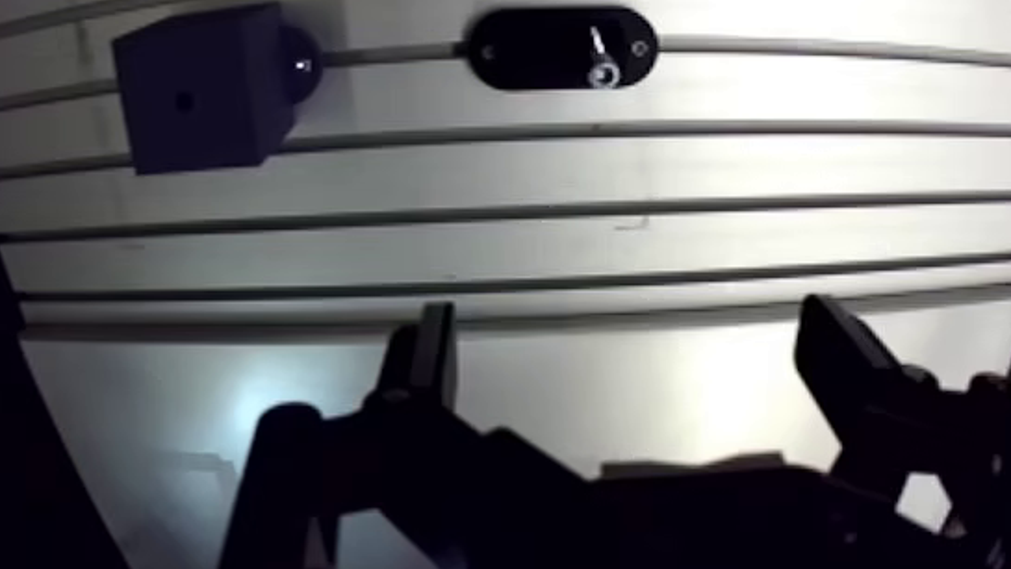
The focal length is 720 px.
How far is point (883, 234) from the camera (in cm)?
43.7
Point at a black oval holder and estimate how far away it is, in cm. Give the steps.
Position in the image: (559, 49)
Opposite edges: (462, 48), (659, 48)
Apparent size = 659 - 462 = 197 px
Actual size ~ 10.8 cm
Depth = focal length * actual size / apparent size = 720 * 10.8 / 197 = 39.5 cm
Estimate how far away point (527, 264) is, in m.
0.44
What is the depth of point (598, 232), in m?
0.44
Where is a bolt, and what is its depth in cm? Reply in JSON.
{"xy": [600, 62], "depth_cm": 34.3}
